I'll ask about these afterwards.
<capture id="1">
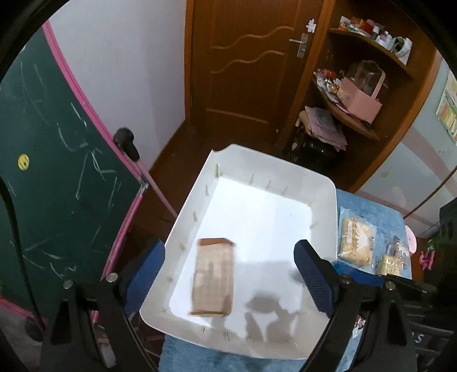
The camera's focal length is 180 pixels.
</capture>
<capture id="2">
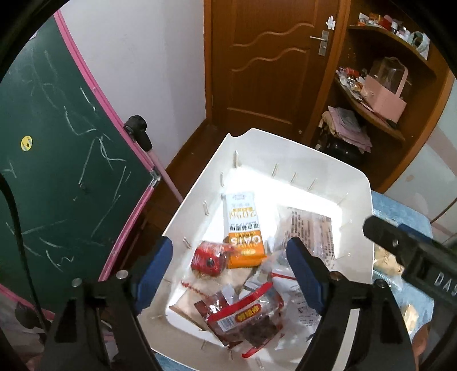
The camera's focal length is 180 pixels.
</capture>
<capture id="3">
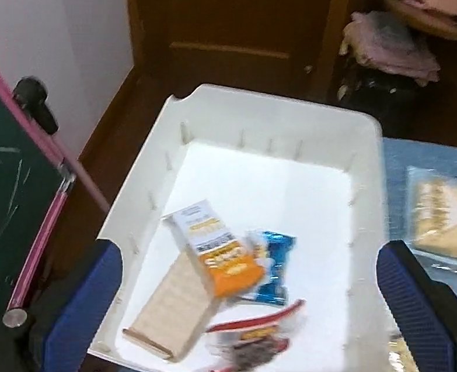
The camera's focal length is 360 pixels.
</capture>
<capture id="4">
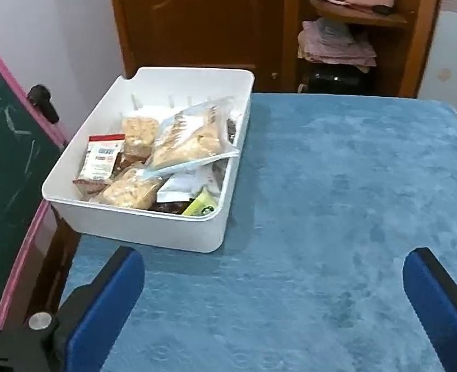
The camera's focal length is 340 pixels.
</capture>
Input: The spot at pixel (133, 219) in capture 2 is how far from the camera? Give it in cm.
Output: 41.9 centimetres
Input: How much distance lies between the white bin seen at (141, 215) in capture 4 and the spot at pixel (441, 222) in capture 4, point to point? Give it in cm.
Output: 40.2 centimetres
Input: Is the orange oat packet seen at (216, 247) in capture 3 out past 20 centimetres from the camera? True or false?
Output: true
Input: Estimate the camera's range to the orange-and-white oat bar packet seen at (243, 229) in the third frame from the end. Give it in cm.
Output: 23.2 centimetres
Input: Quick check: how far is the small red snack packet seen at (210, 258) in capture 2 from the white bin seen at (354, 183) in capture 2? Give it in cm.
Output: 25.8 centimetres
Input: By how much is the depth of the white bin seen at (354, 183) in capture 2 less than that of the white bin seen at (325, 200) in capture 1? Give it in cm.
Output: 6.7 centimetres
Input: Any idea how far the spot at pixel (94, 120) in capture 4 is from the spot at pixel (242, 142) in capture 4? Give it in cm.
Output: 23.9 centimetres
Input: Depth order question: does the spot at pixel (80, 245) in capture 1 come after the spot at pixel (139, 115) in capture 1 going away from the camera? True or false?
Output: false
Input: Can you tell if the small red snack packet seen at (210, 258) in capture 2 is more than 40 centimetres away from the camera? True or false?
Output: false
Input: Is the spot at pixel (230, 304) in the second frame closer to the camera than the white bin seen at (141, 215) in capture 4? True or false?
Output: true
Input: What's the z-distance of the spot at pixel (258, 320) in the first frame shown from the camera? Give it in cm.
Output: 23.2 centimetres
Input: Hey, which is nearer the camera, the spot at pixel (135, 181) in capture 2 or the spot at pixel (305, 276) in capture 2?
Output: the spot at pixel (305, 276) in capture 2
